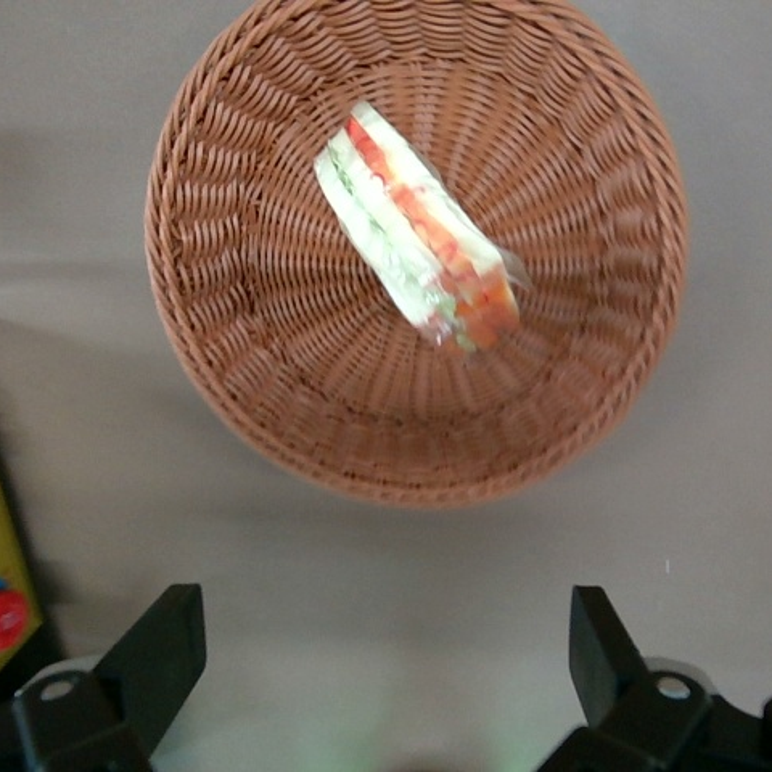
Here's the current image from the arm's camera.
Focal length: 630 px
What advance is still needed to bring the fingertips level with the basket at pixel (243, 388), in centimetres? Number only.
22.3
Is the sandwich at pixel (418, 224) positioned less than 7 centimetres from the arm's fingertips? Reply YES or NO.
NO.
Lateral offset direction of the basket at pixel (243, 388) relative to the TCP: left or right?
left
